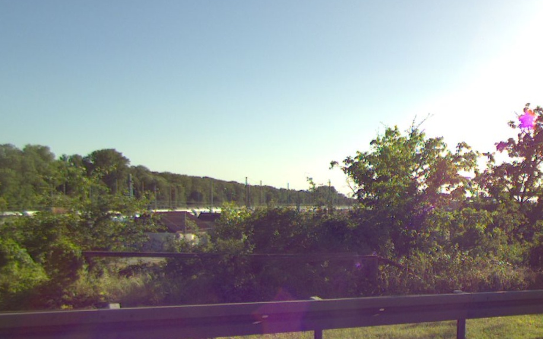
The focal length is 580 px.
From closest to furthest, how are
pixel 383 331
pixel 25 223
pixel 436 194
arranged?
pixel 383 331 < pixel 25 223 < pixel 436 194

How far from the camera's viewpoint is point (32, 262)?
9.85 meters

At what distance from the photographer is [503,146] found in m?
22.8

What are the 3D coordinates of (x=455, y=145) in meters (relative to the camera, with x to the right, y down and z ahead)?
(4.19, -0.57, 12.98)

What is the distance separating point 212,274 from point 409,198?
19.8ft

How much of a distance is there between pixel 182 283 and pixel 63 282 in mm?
1750

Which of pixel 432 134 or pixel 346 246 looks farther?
pixel 432 134

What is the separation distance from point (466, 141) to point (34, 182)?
8694mm

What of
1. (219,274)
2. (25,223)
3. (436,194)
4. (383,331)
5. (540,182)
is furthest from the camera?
(540,182)

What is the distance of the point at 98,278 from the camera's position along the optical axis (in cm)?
923

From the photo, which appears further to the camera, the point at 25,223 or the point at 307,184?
the point at 307,184

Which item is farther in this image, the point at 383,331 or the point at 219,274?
the point at 219,274

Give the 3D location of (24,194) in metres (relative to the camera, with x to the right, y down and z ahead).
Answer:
(-4.26, 0.46, 11.45)

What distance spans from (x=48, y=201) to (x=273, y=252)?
13.7 feet

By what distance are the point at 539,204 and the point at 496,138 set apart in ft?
11.5

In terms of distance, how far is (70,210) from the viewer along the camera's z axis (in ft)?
34.9

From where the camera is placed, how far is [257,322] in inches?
225

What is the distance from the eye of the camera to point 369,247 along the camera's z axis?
443 inches

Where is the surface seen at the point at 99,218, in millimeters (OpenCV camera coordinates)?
(-3091, 916, 11689)

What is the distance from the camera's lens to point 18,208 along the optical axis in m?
11.3

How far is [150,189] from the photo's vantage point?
11623 mm

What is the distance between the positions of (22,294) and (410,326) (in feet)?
17.5

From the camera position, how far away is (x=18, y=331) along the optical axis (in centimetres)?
507
